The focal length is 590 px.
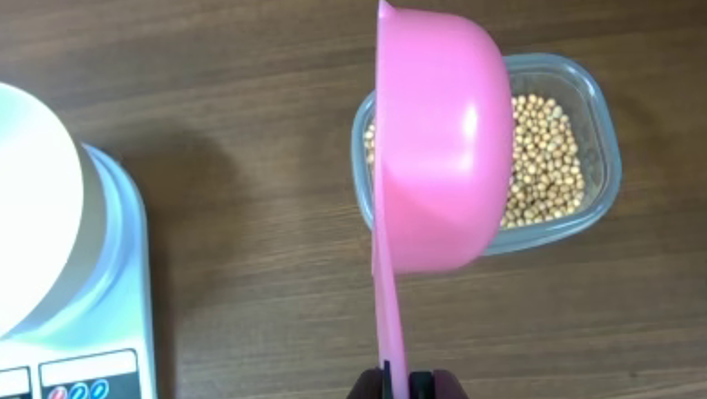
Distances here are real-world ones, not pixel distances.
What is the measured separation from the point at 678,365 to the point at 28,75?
53.7 centimetres

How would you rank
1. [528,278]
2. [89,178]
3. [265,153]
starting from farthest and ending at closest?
[265,153], [528,278], [89,178]

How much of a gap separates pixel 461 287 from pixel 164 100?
0.889 feet

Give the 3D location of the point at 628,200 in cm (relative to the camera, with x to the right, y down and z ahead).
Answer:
(19.7, 0.1, 40.3)

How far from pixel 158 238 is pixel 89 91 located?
0.454ft

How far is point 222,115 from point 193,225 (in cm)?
8.8

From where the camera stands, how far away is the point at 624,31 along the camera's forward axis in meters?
0.434

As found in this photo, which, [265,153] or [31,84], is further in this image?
[31,84]

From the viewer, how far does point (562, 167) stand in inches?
14.99

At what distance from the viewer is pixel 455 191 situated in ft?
0.380

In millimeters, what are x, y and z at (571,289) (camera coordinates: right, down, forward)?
(151, 62, 395)

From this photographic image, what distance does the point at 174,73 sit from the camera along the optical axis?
18.84 inches

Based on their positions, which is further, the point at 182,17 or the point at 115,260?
the point at 182,17

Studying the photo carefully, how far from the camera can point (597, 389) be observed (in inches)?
14.85

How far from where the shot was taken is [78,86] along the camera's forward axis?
488 mm

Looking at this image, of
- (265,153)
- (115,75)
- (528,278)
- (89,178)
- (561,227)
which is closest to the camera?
(561,227)

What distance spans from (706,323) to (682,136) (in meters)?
0.134

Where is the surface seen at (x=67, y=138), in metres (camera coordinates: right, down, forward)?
(-0.166, -0.036, 0.360)

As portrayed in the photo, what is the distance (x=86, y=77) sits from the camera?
0.489 metres

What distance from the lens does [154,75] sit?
18.92 inches

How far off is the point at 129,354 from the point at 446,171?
1.155 ft

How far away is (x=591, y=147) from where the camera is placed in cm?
36.3
